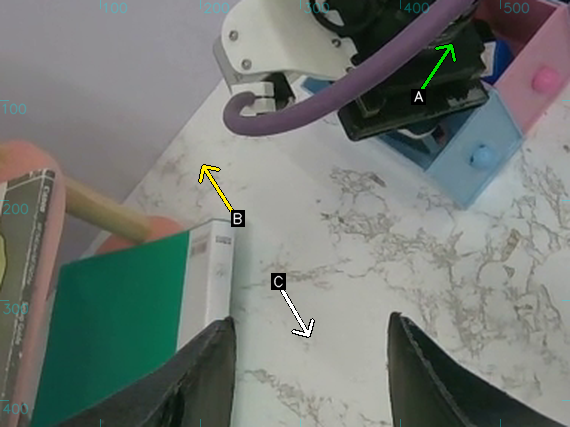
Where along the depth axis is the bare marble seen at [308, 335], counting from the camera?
~49.8 cm
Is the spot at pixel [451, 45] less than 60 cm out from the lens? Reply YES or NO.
YES
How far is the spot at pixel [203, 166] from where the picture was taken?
~65.7 cm
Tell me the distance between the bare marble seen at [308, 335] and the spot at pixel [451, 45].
~26.5 cm
